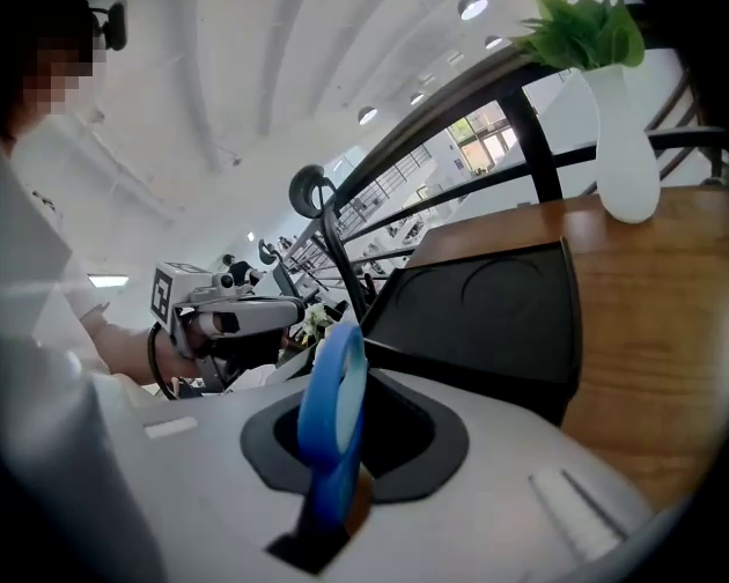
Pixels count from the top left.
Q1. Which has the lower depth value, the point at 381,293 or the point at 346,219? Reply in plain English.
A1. the point at 381,293

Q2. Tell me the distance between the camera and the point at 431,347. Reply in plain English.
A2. The camera is 176 millimeters from the point at 431,347.

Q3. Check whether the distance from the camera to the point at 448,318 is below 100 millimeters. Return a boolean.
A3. false

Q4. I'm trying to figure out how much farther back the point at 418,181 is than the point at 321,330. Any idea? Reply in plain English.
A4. Roughly 4644 millimeters farther from the camera.

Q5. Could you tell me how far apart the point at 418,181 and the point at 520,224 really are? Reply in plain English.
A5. That's roughly 6945 millimeters.

